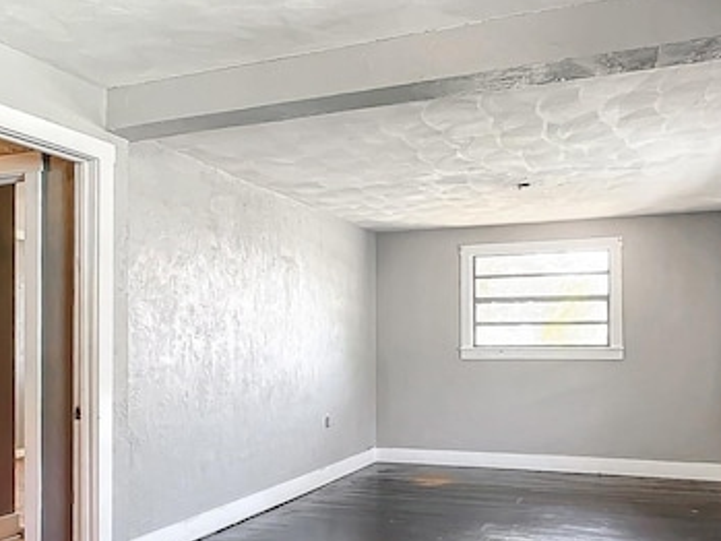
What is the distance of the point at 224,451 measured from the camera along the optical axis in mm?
4831

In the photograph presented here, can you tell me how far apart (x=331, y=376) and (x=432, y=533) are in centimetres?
215

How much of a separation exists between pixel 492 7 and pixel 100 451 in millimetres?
2457

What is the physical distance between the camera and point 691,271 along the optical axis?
6.44m

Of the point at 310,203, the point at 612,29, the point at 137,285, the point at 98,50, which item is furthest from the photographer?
the point at 310,203

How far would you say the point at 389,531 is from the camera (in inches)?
182

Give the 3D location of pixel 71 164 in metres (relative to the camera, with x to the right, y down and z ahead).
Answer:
(-1.39, -0.50, 3.74)

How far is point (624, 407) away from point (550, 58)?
4.63 meters

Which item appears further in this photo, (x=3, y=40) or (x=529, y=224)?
(x=529, y=224)

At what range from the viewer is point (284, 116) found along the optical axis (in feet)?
10.7

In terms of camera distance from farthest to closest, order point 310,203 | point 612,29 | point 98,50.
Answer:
point 310,203 → point 98,50 → point 612,29

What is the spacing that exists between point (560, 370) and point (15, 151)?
4.79 meters

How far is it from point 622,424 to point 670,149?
3.02m

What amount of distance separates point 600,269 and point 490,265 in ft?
3.27

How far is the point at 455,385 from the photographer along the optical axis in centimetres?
713

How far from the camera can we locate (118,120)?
3.47 metres

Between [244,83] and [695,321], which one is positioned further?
[695,321]

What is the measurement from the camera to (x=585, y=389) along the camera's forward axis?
21.9 feet

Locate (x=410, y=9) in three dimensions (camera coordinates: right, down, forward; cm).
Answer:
(17, -89, 269)

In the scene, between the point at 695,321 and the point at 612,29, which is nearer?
the point at 612,29

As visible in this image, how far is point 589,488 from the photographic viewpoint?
5.87 meters

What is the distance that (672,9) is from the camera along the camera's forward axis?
2.53 m

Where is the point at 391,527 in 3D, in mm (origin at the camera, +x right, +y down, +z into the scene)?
(202, 1654, 4724)
